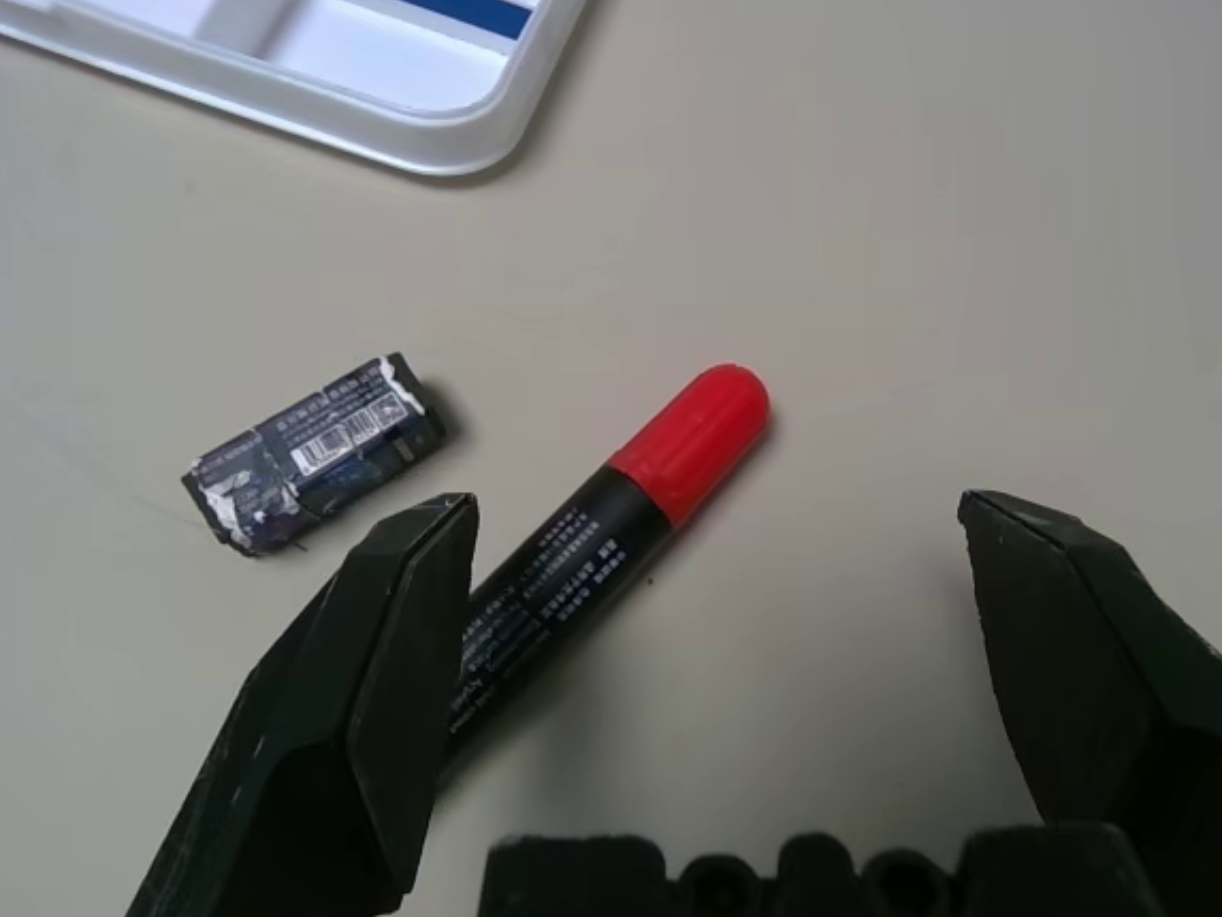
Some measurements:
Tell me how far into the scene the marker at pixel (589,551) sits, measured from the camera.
Roughly 5.6 inches.
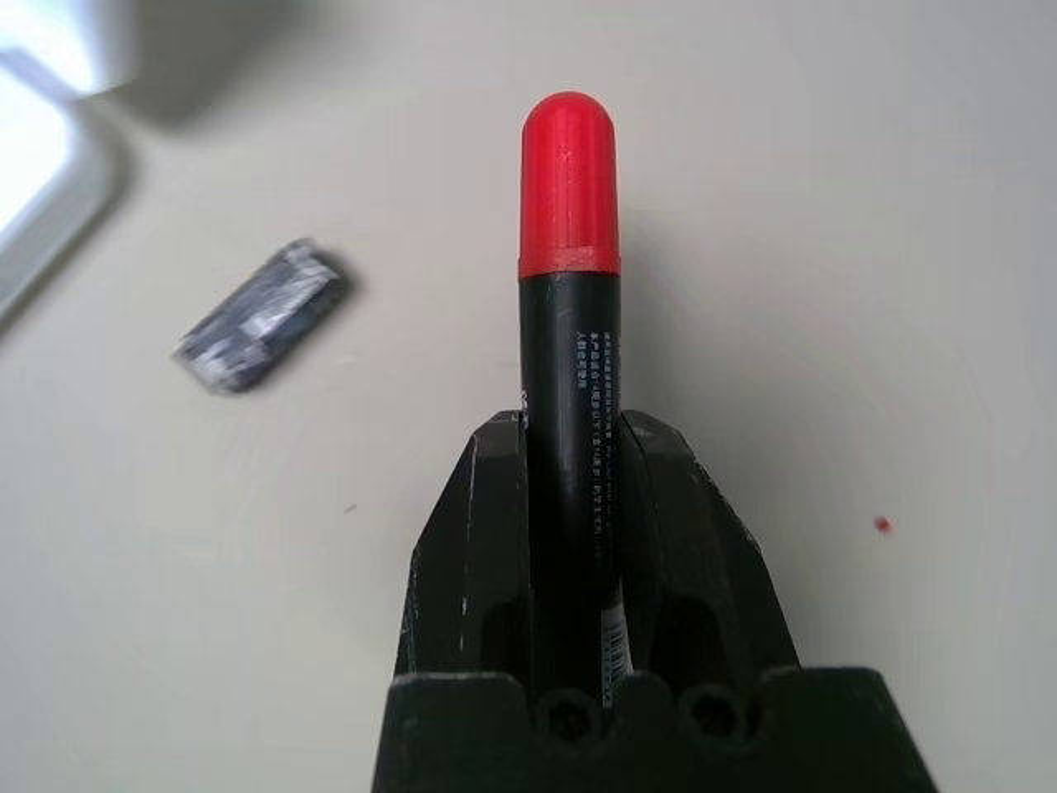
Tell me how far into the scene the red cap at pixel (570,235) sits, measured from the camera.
Roughly 4.2 inches.
